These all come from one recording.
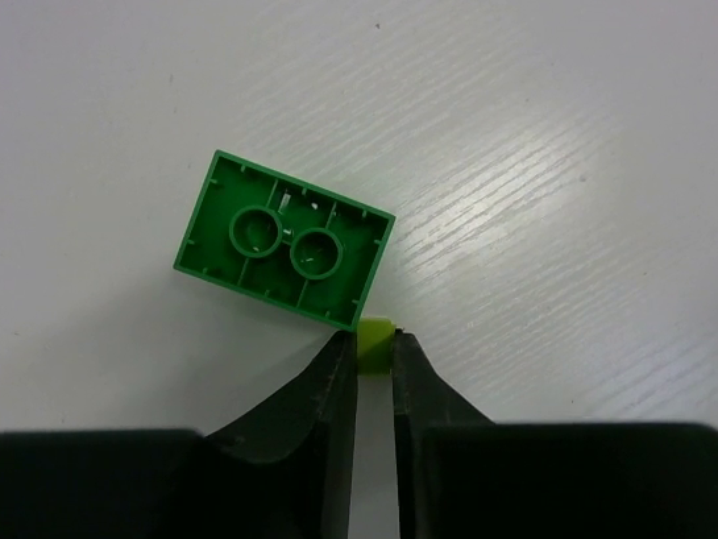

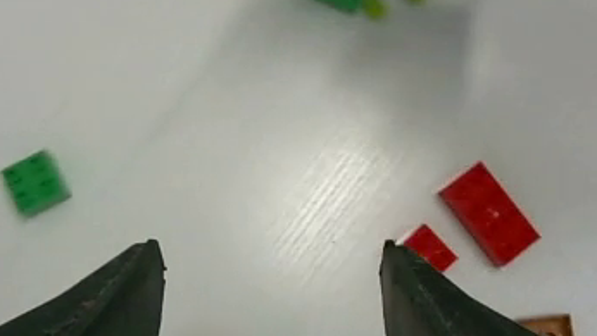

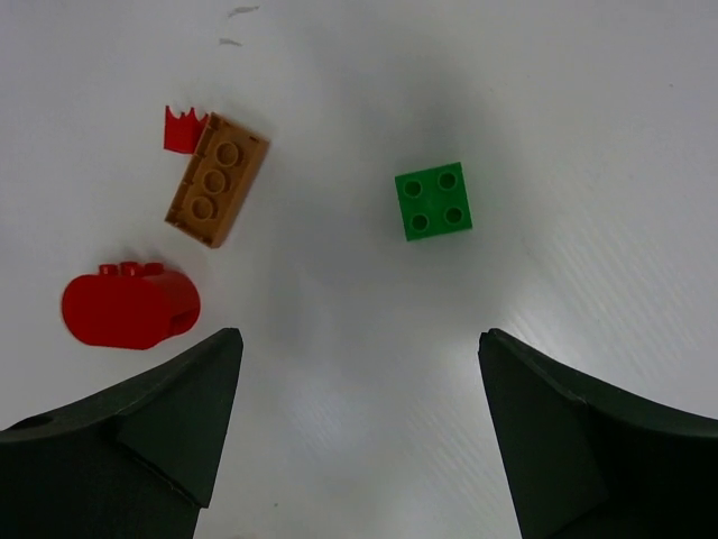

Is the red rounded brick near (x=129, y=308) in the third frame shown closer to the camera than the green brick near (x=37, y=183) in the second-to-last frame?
yes
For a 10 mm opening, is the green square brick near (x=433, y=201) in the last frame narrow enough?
no
